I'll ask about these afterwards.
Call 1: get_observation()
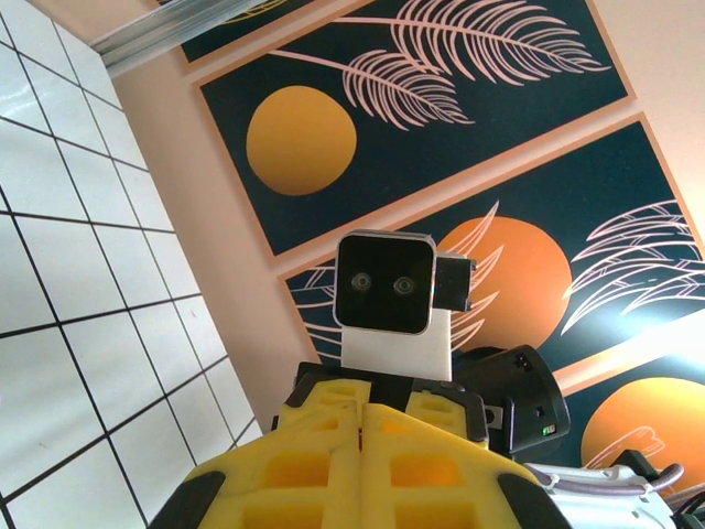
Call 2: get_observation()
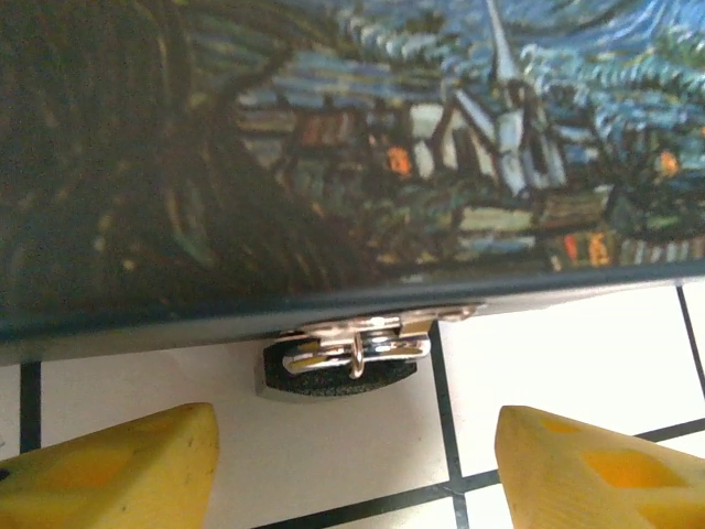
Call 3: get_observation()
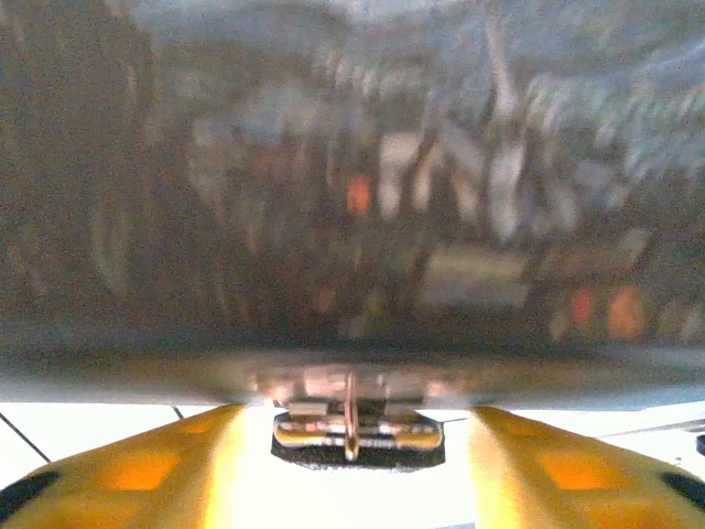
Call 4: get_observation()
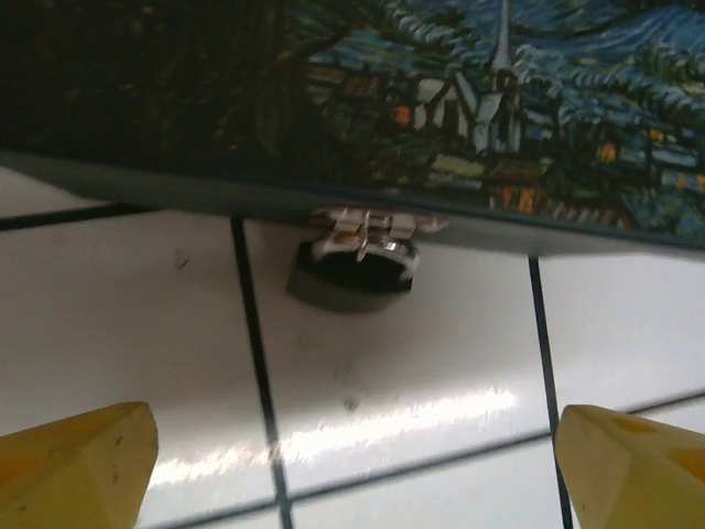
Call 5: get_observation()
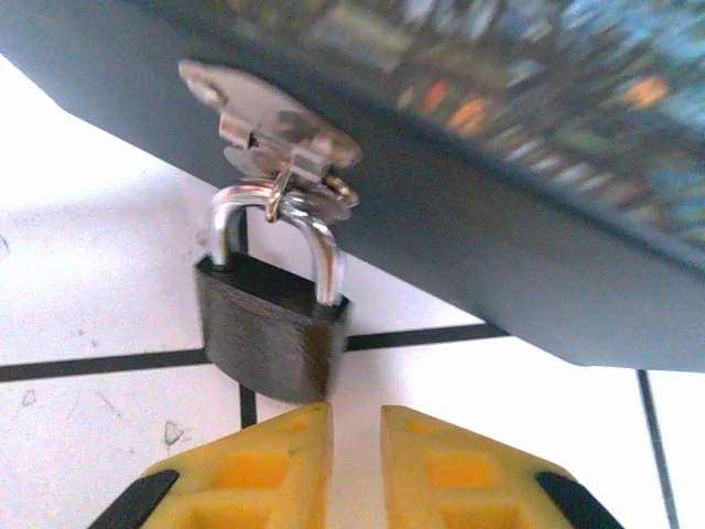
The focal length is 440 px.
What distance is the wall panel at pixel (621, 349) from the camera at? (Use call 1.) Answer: Depth: 67.8 centimeters.
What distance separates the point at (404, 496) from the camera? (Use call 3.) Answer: Close to 31.8 centimeters.
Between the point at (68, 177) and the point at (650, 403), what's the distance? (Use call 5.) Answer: ~16.2 centimeters
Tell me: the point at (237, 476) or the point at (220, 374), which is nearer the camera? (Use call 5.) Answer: The point at (237, 476), by the look of it.
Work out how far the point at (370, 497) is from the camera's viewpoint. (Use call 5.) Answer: It's about 10.3 centimeters away.
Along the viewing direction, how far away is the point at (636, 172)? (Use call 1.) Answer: 66.8 centimeters or so.
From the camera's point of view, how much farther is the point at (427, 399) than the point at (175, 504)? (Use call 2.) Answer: I'd say 4.8 centimeters.
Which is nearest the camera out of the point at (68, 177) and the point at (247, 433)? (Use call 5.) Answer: The closer one is the point at (247, 433).
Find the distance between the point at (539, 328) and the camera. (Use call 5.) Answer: The point at (539, 328) sits about 9.5 centimeters away.
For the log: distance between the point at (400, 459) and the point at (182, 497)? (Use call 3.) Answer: That's roughly 4.7 centimeters.
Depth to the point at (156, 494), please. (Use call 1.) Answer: The point at (156, 494) sits about 38.4 centimeters away.
